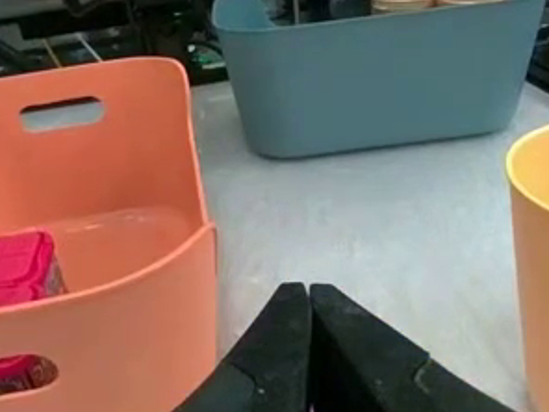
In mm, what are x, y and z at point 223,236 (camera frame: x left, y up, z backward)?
(37, -22, -437)

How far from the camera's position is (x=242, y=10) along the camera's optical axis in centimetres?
56.4

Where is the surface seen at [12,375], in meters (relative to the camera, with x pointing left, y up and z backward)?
(0.091, -0.059, -0.206)

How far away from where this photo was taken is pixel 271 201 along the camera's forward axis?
1.554 feet

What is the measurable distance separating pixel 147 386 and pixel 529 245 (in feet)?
0.487

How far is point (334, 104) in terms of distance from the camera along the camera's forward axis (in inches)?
18.45

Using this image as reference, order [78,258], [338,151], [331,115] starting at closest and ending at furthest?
[78,258] → [331,115] → [338,151]

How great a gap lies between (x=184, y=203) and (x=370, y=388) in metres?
0.386

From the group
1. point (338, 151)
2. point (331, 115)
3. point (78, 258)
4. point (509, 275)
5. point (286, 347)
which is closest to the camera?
point (286, 347)

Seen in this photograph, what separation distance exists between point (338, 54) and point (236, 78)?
0.302 feet

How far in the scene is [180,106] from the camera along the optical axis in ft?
1.339

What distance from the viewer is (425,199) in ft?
1.484

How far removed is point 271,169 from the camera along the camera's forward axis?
52.3 centimetres

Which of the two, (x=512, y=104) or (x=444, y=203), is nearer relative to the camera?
(x=444, y=203)

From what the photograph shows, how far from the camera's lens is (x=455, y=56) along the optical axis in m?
0.462

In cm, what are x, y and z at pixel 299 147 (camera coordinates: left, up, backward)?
(-2.1, 4.9, -50.6)

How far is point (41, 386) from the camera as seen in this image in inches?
8.18

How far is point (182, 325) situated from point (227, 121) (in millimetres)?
434

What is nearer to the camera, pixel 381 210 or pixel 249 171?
pixel 381 210

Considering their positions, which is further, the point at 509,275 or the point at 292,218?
the point at 292,218

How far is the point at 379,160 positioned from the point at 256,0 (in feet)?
0.676

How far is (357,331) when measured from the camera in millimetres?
84

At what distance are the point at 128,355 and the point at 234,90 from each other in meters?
0.333
